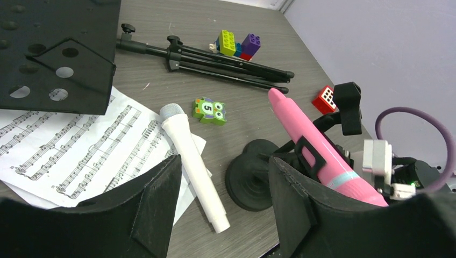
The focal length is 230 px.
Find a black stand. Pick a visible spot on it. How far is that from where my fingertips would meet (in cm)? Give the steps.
Where the fingertips would meet: pixel (223, 158), depth ≈ 14.9 cm
Black stand: pixel (183, 56), depth ≈ 49.8 cm
Ahead = object depth − fingertip depth = 49.8 − 14.9 = 34.9 cm
Right of the fingertips ≈ -9.3 cm
Down from the fingertips ≈ -17.8 cm
Straight-line distance = √(ahead² + right² + down²) = √(34.9² + (-9.3)² + (-17.8)²) = 40.3 cm
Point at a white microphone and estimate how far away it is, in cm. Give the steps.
Position in the image: (175, 124)
Opposite edges: (166, 105), (227, 227)
Size in the image = √((227 − 166)² + (227 − 105)²) = 136 px
Actual size ≈ 22.8 cm
Depth = focal length × actual size / size in the image = 230 × 22.8 / 136 = 38.6 cm
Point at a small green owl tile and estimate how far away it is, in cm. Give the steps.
Position in the image: (209, 112)
Opposite edges: (193, 109), (225, 112)
Size in the image = √((225 − 193)² + (112 − 109)²) = 32 px
Actual size ≈ 7.0 cm
Depth = focal length × actual size / size in the image = 230 × 7.0 / 32 = 50.3 cm
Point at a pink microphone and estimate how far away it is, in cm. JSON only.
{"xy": [337, 177], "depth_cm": 24.3}
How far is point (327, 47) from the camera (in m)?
0.86
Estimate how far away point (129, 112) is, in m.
0.41
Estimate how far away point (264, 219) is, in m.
0.43
